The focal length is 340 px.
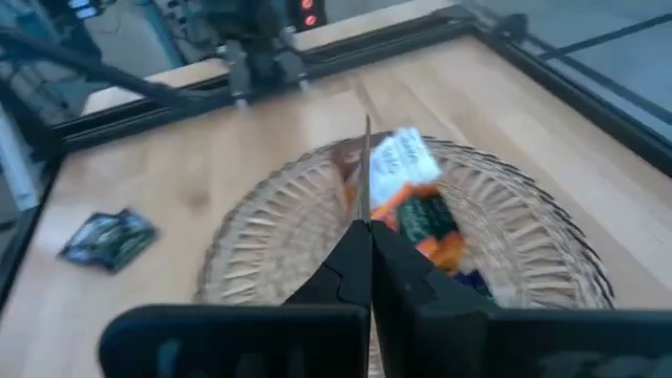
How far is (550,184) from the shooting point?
14.95 inches

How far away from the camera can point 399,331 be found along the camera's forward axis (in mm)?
70

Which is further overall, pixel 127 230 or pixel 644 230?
pixel 127 230

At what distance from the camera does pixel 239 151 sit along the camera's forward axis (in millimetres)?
490

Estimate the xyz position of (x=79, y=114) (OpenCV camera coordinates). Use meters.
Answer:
(-0.444, -0.128, 0.583)

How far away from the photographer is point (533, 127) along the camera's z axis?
0.438m

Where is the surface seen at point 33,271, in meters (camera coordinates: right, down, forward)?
(-0.364, 0.098, 0.405)

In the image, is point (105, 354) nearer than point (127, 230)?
Yes

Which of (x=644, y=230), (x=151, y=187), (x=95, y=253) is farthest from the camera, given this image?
(x=151, y=187)

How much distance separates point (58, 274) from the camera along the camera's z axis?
1.301 ft

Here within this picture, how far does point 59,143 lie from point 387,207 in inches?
21.34

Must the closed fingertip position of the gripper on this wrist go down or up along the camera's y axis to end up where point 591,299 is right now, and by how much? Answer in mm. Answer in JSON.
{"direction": "down", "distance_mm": 78}

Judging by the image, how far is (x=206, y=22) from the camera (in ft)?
1.608

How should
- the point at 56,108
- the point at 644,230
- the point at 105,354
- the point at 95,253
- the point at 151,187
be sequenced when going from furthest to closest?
the point at 56,108 > the point at 151,187 > the point at 95,253 > the point at 644,230 > the point at 105,354

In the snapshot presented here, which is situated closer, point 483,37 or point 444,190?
point 444,190

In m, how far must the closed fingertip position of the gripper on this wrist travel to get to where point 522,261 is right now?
0.280

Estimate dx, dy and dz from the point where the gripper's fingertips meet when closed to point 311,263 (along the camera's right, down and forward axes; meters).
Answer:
(-0.038, 0.058, 0.247)

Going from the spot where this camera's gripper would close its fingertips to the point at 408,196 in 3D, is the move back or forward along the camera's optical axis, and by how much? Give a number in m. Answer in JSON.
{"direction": "forward", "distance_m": 0.195}

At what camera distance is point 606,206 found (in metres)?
0.353

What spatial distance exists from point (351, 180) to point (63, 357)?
340mm

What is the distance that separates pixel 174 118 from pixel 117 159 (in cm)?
10.6

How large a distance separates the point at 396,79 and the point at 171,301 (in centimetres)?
44.1

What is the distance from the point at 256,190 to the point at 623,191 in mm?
414

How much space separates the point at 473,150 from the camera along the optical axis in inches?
16.76

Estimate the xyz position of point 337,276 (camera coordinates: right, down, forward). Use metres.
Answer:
(0.000, 0.018, 0.070)

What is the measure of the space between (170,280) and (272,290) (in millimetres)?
118

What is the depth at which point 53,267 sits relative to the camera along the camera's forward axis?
40.5cm
